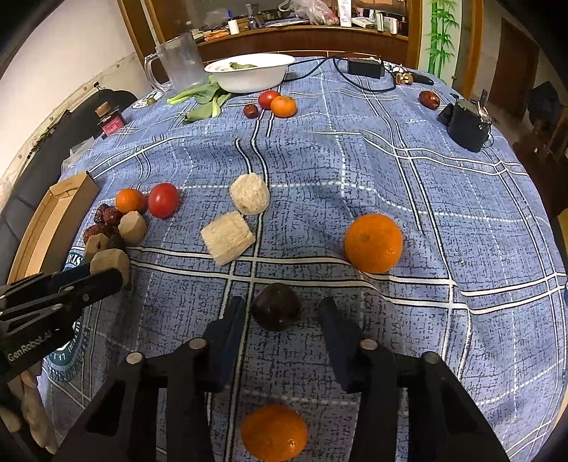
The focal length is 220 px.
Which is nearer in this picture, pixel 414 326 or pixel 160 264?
pixel 414 326

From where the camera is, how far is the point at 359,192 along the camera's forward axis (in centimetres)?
13.8

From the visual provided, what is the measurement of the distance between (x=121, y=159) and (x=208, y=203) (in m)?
0.182

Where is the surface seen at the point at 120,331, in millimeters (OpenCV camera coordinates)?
(-128, 69, 129)

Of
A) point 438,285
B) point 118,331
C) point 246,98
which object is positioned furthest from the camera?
point 246,98

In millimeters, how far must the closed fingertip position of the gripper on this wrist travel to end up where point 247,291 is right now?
25

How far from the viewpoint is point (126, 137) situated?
0.308 metres

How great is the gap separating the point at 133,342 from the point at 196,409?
12.0cm

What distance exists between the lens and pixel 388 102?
24.2 cm

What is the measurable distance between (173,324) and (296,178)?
0.144 m

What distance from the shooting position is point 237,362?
0.113 m

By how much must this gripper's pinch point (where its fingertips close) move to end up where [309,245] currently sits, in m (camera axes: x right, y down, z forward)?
(0.018, -0.036, 0.015)

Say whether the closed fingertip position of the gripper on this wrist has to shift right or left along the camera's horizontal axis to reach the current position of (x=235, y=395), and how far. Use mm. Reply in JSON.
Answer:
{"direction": "left", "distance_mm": 27}

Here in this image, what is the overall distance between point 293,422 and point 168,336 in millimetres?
99

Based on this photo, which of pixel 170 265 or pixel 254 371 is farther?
pixel 170 265

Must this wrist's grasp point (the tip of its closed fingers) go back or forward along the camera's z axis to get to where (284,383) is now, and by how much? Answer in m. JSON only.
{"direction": "back", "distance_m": 0.025}

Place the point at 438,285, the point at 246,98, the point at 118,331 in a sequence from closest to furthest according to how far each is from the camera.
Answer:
the point at 438,285 < the point at 118,331 < the point at 246,98

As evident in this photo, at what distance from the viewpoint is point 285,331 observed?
0.120 metres

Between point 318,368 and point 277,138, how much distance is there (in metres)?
0.165

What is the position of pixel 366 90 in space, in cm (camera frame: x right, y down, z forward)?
(13.5, -24.4, 26.1)

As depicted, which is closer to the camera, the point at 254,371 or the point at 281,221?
the point at 254,371

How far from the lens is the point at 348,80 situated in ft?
0.870

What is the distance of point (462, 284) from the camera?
0.114m

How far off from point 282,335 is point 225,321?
0.138 ft

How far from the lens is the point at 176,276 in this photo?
0.490 ft

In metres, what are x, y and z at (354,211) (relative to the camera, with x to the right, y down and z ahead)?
(0.050, -0.023, 0.141)

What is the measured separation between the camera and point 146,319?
13.4 cm
